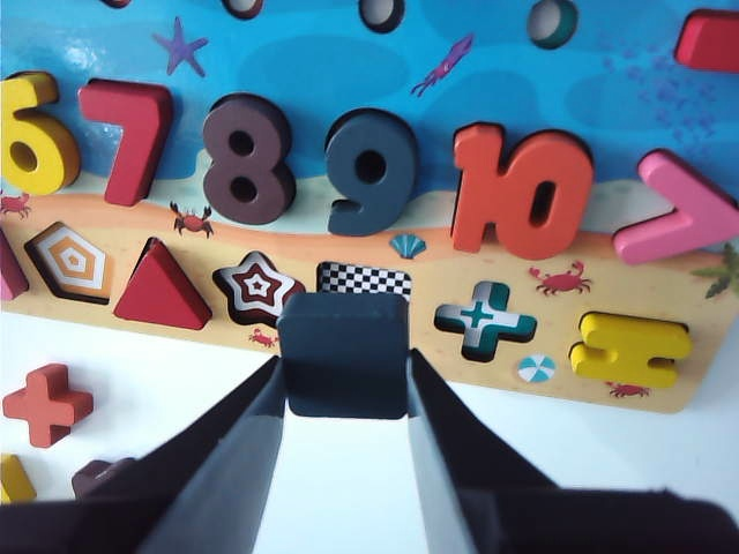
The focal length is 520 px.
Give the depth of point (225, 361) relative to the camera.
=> Roughly 8.7 inches.
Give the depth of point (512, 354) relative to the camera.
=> Roughly 7.7 inches.
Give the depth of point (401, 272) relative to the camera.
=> Roughly 7.5 inches.
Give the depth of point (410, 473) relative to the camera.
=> Roughly 8.8 inches.
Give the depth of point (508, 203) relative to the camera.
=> Roughly 6.2 inches.
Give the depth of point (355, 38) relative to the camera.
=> Roughly 5.7 inches.
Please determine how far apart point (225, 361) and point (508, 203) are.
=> Roughly 5.3 inches.
